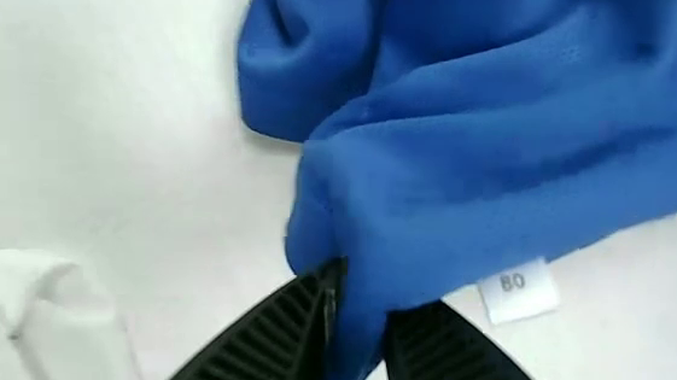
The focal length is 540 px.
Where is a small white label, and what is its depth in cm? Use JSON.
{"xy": [517, 288], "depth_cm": 19.3}
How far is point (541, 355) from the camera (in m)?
0.200
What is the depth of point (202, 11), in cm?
19.0
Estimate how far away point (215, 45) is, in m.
0.192
